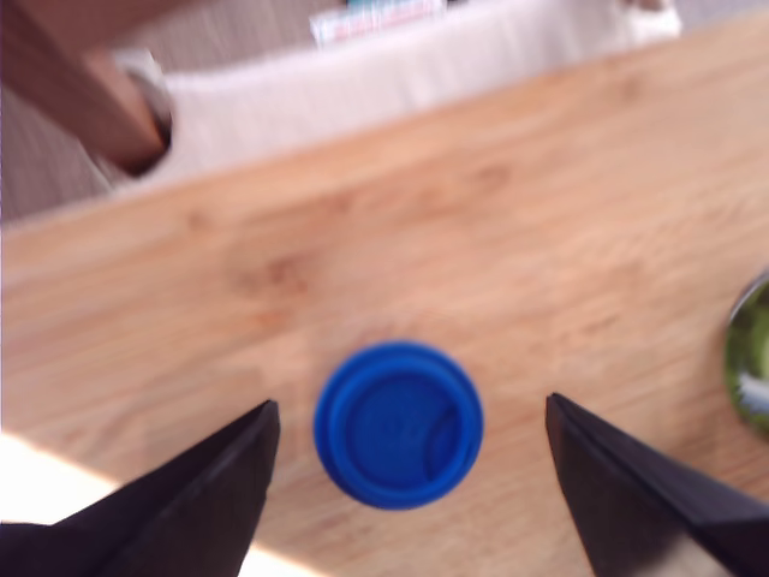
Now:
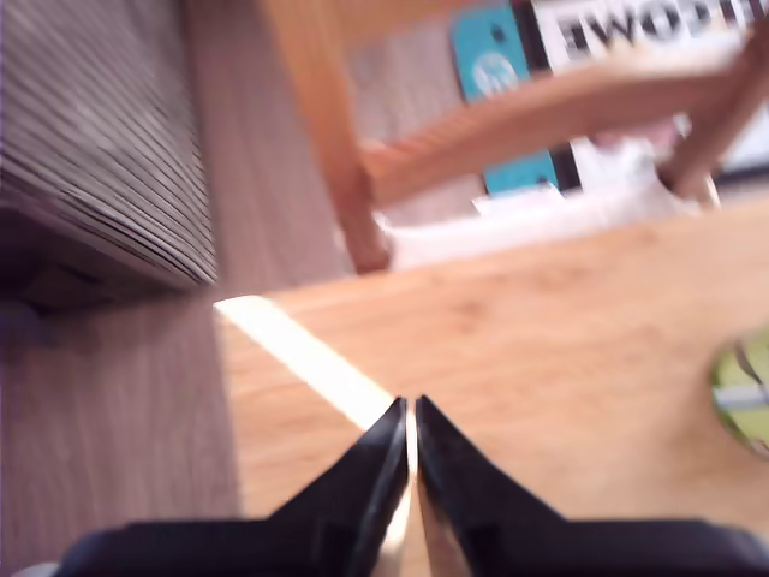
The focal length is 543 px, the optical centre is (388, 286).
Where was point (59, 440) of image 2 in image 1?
out of view
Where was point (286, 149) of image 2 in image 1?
out of view
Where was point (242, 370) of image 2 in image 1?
out of view
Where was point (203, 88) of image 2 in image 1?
out of view
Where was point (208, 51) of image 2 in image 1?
out of view
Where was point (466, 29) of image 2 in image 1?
out of view
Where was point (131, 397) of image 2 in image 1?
out of view
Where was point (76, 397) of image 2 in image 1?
out of view
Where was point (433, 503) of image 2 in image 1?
on the gripper
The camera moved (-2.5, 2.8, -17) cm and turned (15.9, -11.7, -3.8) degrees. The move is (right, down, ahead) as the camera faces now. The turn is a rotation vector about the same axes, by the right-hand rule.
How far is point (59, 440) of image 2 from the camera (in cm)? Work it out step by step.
Same point in image 1: out of view, so can't triangulate
Estimated depth ≈ 105.5 cm
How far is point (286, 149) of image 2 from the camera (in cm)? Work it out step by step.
Same point in image 1: out of view, so can't triangulate
Estimated depth ≈ 117.9 cm
